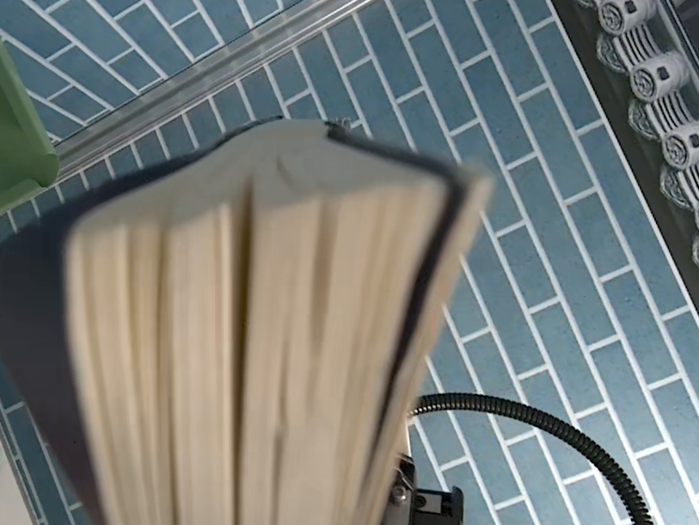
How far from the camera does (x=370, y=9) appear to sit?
0.74 m

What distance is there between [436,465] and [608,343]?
24.0cm

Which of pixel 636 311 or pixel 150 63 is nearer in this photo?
pixel 150 63

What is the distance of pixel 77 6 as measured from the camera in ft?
1.71

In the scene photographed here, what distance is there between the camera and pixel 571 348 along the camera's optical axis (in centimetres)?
72.5

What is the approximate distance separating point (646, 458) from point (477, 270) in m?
0.27

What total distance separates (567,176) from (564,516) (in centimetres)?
37.5

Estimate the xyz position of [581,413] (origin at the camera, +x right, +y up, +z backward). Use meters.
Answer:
(0.264, -0.169, -0.723)

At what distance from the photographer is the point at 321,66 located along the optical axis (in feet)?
2.45

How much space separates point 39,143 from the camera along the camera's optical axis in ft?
1.11

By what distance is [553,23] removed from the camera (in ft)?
2.42

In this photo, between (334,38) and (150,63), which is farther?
(334,38)

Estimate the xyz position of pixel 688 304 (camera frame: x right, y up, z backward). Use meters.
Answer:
(0.372, -0.047, -0.720)

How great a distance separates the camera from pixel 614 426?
721 millimetres

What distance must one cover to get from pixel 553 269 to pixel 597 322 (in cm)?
7.4

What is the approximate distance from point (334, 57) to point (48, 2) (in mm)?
354

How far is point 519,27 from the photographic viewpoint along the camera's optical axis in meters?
0.74

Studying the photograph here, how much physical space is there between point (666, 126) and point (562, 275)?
0.19 metres

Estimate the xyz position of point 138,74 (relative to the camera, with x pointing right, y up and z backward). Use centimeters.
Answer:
(-26.3, 21.4, -68.5)

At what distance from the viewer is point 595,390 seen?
0.72m
